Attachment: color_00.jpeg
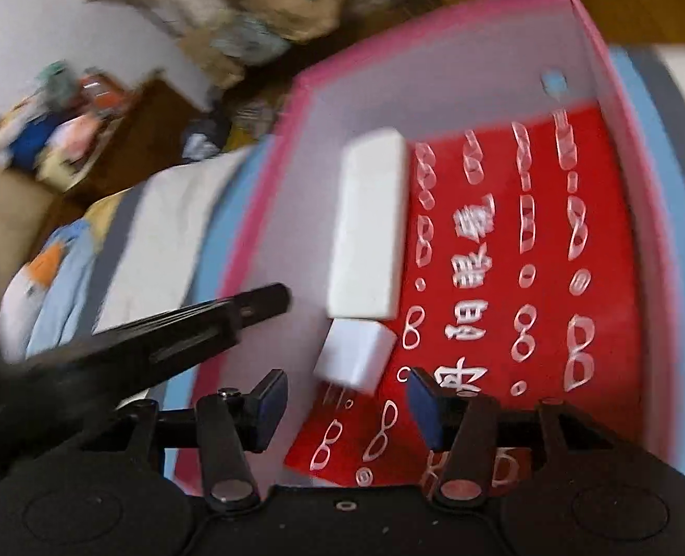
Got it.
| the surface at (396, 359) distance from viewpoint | 230 mm. |
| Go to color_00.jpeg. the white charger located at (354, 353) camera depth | 222 mm. |
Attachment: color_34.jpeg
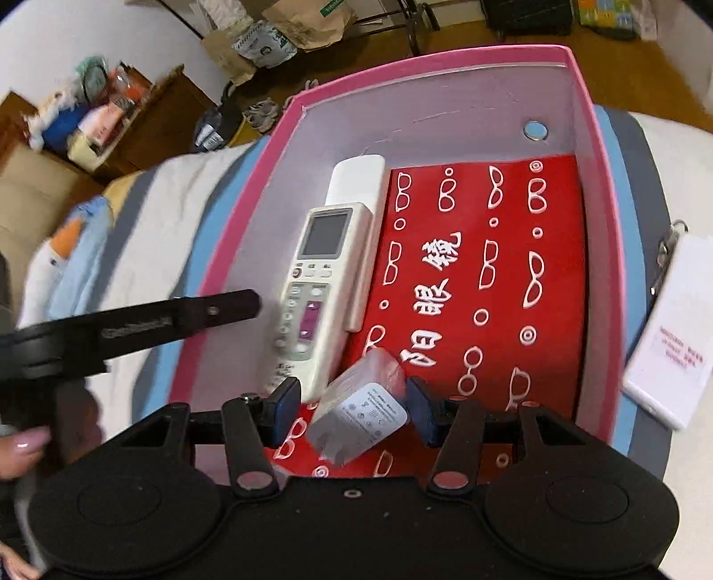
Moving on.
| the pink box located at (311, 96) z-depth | 216 mm. |
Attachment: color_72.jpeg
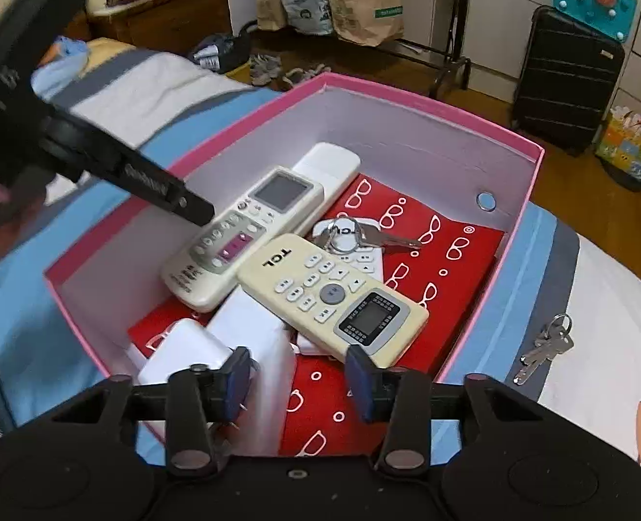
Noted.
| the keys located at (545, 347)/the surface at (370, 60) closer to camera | The keys located at (545, 347). |
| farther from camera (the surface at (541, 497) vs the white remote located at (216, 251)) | The white remote located at (216, 251). |
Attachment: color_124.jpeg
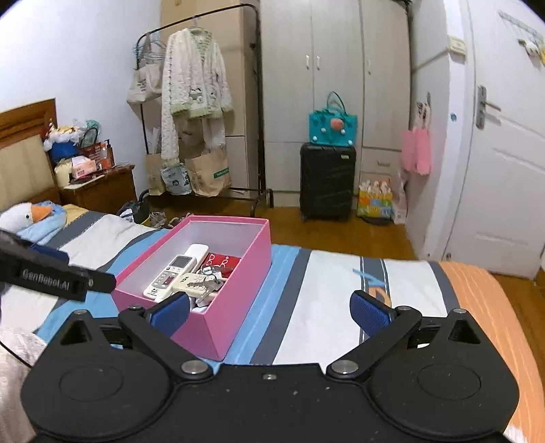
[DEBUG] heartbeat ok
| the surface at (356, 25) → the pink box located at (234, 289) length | 1821 mm. |
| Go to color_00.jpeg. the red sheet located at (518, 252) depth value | 206 mm. |
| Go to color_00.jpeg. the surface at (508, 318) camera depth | 193 mm. |
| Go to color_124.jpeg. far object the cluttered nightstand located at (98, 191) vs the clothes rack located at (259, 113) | The clothes rack. |
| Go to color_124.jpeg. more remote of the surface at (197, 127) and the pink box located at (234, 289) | The surface at (197, 127). |
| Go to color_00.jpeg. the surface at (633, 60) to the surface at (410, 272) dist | 277 mm. |
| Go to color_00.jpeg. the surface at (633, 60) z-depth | 222 mm. |
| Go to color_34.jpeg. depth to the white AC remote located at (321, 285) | 220 mm. |
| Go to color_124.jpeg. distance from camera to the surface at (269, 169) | 1816 mm. |
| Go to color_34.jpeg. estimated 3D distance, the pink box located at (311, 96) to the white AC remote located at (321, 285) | 148 mm. |
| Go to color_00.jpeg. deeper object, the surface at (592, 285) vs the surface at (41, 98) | The surface at (41, 98). |
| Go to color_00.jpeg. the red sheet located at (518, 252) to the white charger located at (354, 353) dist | 112 mm. |
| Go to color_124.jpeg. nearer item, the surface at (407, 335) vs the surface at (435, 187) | The surface at (407, 335). |
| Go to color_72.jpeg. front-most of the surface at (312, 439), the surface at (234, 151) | The surface at (312, 439). |
